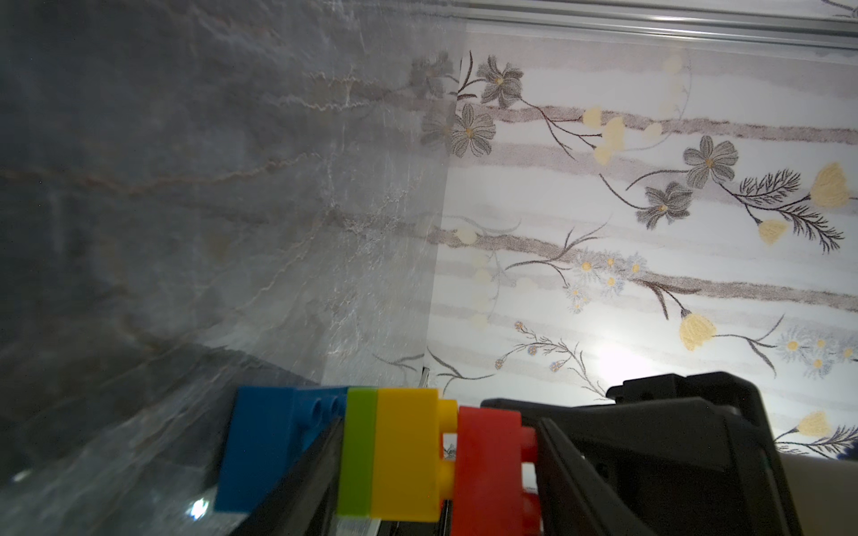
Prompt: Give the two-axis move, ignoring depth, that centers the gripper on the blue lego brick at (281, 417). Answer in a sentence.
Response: To face the blue lego brick head-on, the hand should translate 4.8 cm left and 0.7 cm up.

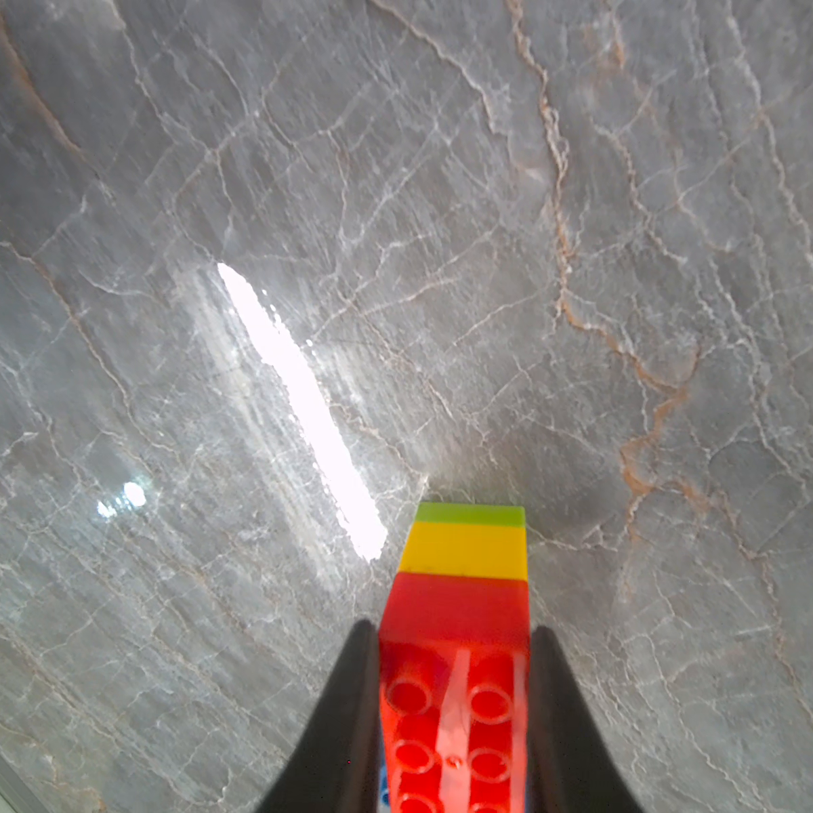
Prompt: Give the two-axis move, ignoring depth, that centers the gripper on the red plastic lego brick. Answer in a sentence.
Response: To face the red plastic lego brick head-on, the hand should translate 0.0 cm right and 0.5 cm up.

